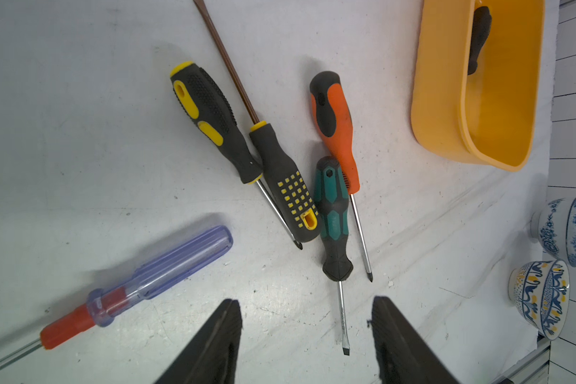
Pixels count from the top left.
The left/right gap between the gripper fingers and the screwdrivers at [212, 119] measures 2.1 inches left.
For the arm to point straight at the screwdrivers at [212, 119], its up/down shift in the gripper's own frame is 1.9 inches up.
The screwdrivers at [212, 119] lies ahead of the gripper tips, along the gripper axis, by 3.3 inches.
